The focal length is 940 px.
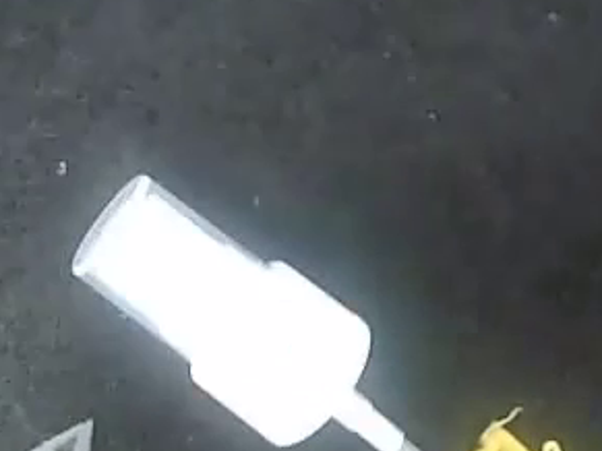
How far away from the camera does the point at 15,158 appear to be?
0.136 meters

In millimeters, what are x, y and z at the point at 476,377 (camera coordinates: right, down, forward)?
(28, 25, 153)

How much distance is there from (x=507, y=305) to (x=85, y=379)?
0.225 ft

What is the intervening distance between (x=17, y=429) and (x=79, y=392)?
14mm

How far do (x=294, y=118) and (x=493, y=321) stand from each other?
0.148 ft

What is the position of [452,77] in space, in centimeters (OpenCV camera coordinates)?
(2.0, -2.0, 13.3)

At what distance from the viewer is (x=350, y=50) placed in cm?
13.1

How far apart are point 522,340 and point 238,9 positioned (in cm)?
6.7

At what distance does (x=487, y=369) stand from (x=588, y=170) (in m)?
0.035

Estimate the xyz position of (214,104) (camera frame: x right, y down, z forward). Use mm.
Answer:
(-12, -17, 134)

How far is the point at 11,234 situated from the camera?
14.2 centimetres

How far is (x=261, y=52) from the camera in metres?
0.131

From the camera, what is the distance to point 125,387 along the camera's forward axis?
153 mm

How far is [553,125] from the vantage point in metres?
0.136

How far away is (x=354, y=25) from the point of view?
130 mm

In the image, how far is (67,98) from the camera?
5.24 inches

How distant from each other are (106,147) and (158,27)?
19mm

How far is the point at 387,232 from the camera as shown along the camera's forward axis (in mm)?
143
